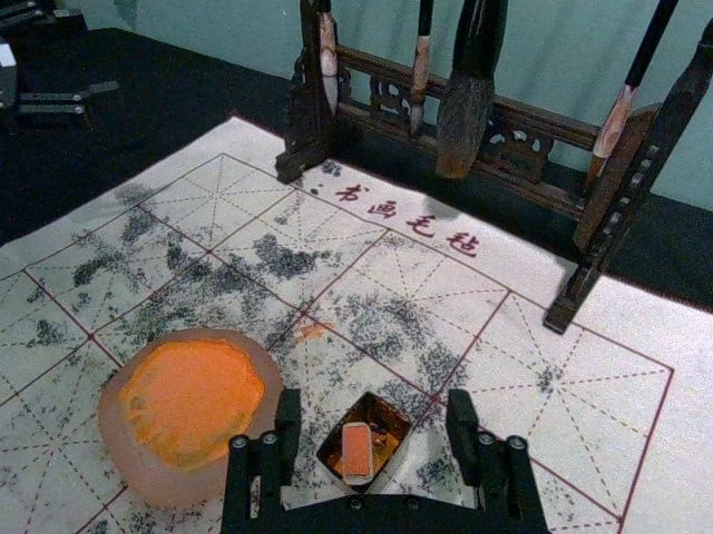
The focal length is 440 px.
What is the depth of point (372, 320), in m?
0.28
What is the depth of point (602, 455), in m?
0.22
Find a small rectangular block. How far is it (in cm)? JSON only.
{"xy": [357, 452], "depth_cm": 15.8}
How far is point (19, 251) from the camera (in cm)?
34.1
